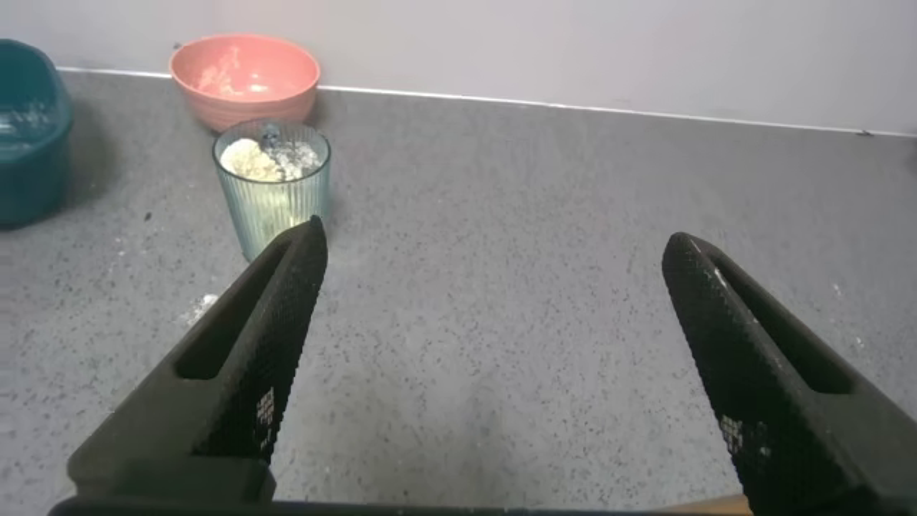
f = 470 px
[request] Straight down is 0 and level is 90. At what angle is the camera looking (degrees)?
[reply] 45
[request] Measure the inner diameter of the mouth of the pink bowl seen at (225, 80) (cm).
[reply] 14
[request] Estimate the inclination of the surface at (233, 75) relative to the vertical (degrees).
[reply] 45
